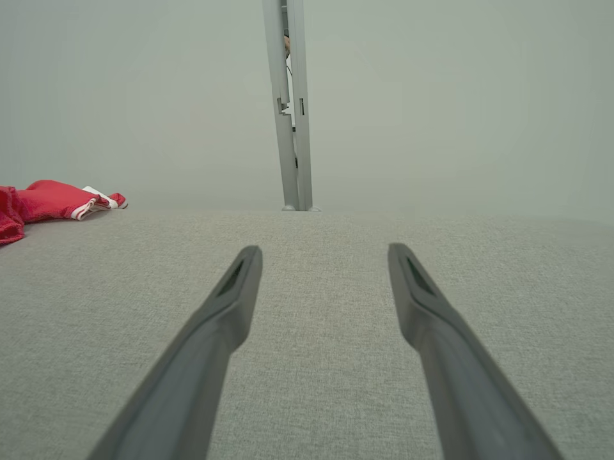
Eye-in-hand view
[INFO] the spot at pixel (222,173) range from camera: 32.2 inches
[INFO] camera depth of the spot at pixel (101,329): 10.9 inches
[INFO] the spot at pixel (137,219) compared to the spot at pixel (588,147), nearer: the spot at pixel (137,219)
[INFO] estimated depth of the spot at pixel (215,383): 2.8 inches
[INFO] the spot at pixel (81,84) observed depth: 30.0 inches
